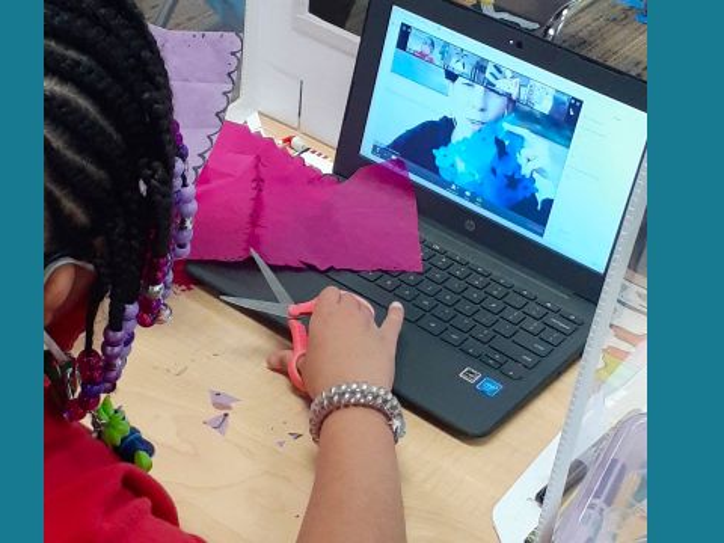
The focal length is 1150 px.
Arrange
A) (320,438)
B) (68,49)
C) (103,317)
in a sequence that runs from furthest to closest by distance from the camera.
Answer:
(320,438), (103,317), (68,49)

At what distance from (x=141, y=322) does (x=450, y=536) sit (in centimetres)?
31

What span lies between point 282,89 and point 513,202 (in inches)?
15.2

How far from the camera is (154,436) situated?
39.3 inches

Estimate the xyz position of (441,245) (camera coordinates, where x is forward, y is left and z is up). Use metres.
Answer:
(1.22, -0.08, 0.03)

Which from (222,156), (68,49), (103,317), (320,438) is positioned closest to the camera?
(68,49)

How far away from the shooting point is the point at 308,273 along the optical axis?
3.85ft

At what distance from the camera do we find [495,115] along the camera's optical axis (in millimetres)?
1169

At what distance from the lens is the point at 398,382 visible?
105 cm

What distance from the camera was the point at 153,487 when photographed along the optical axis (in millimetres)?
831

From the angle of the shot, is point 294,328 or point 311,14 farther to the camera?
point 311,14

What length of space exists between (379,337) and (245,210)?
9.0 inches

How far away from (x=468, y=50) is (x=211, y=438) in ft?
1.55

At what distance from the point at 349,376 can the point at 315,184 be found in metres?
0.32

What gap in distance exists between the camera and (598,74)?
1.09 metres

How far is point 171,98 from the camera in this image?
72 centimetres

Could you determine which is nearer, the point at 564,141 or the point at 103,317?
the point at 103,317

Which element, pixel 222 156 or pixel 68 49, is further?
pixel 222 156

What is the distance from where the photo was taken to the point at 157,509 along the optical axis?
841mm

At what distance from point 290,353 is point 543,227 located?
296 mm

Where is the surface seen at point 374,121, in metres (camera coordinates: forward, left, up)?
(1.27, -0.01, 0.17)

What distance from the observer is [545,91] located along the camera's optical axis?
1.13 m

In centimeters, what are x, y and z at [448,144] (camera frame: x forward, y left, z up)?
(122, -9, 14)
